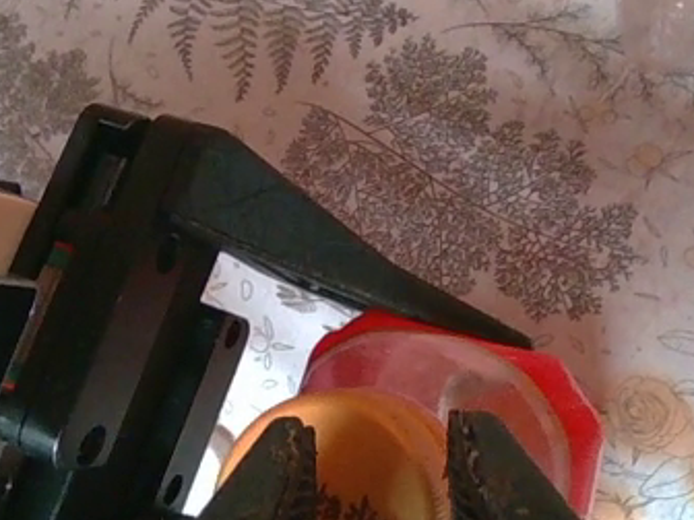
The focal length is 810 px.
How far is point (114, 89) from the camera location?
0.394m

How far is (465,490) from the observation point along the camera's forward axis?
0.255 feet

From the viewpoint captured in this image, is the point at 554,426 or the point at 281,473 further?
the point at 554,426

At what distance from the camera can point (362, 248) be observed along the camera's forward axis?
15.8cm

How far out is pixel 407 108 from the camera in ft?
1.137

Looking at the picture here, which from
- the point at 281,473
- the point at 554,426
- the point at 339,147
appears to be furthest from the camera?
the point at 339,147

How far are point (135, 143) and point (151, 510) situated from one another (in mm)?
87

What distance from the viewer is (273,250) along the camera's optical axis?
0.159 meters

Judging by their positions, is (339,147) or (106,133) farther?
(339,147)

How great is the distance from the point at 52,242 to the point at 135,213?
18 millimetres

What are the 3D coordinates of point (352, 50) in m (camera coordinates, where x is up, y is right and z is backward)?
(0.095, 0.002, -0.360)

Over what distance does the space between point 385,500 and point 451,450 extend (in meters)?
0.012

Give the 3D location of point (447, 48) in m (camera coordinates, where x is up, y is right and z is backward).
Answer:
(0.093, 0.044, -0.346)

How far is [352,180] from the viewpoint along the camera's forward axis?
0.348m

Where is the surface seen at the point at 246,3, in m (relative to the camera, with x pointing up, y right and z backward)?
(0.124, -0.048, -0.381)

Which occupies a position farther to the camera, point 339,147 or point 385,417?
point 339,147

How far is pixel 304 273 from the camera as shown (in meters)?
0.158

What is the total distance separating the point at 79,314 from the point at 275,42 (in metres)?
0.242

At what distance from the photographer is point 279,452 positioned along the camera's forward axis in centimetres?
8.2

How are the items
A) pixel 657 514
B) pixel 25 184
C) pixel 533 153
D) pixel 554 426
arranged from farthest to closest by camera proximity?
pixel 25 184
pixel 533 153
pixel 657 514
pixel 554 426

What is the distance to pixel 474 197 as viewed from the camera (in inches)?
13.04

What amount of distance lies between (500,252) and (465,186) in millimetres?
32

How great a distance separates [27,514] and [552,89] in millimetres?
251
